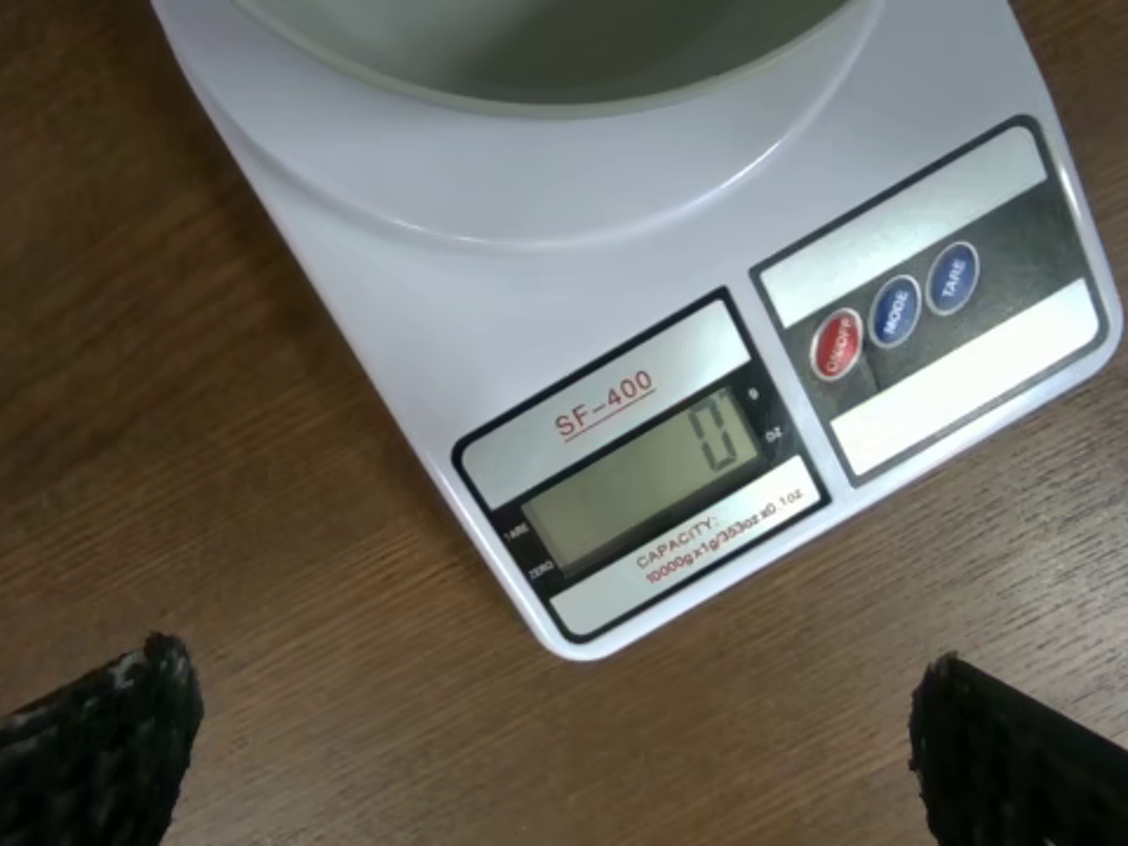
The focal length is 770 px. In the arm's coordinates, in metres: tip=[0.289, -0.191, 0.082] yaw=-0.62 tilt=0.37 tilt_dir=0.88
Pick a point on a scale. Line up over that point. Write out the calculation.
Scale: pixel (687, 226)
Going straight down, the gripper lands at: (555, 550)
Gap right in the image ≈ 0.027 m
Gap up in the image ≈ 0.069 m
Image right, in the arm's axes = (cos(yaw), sin(yaw)) = (cos(-0.62), sin(-0.62)) = (0.814, -0.581)
Image up, in the arm's axes = (-sin(yaw), cos(yaw)) = (0.581, 0.814)
Move = gap right · image right + gap up · image up = 0.027 · (0.814, -0.581) + 0.069 · (0.581, 0.814) = (0.062, 0.040) m
New position = tip + move = (0.289, -0.191) + (0.062, 0.040) = (0.351, -0.151) m
Length of the move = √(0.062² + 0.040²) = 0.074 m
Already lined up (within 0.02 m)? 0.074 ≥ 0.02, so no
